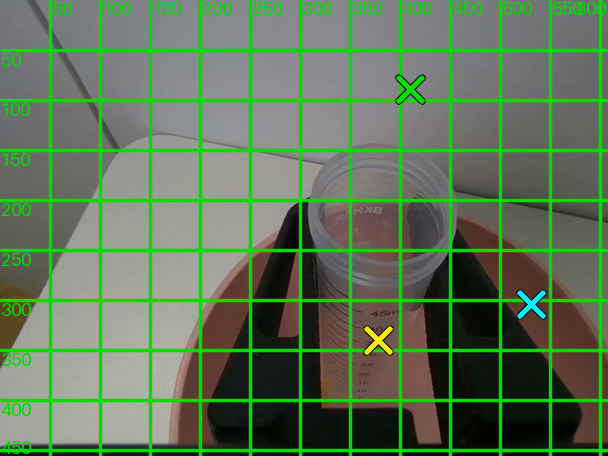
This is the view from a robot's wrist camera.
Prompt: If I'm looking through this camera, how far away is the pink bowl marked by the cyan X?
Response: about 16.0 centimetres

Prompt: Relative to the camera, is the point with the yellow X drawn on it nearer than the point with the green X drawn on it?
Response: yes

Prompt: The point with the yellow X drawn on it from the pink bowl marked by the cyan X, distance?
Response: about 8.4 centimetres

